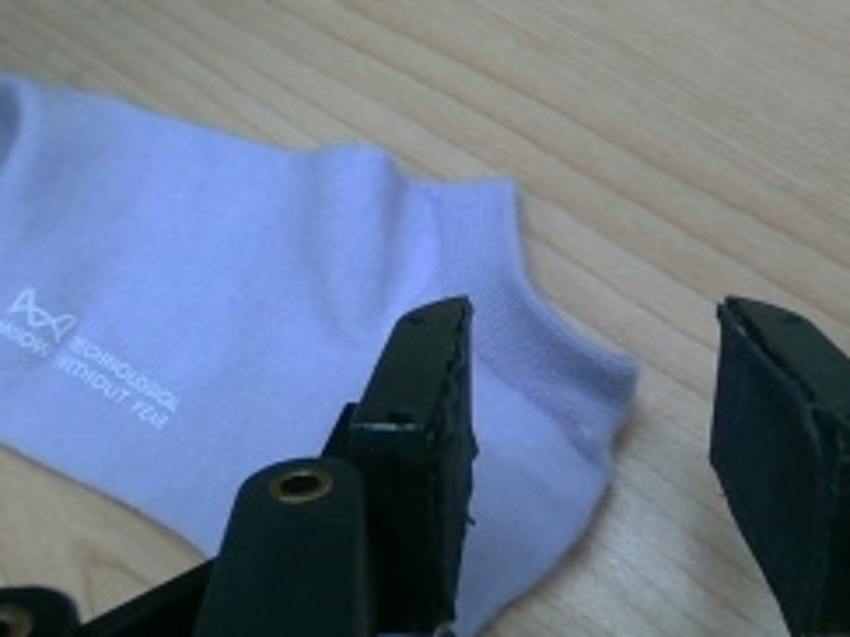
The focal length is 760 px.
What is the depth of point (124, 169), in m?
0.176
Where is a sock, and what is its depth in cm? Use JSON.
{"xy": [138, 278], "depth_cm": 16.1}
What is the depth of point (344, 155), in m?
0.159
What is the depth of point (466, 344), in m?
0.096
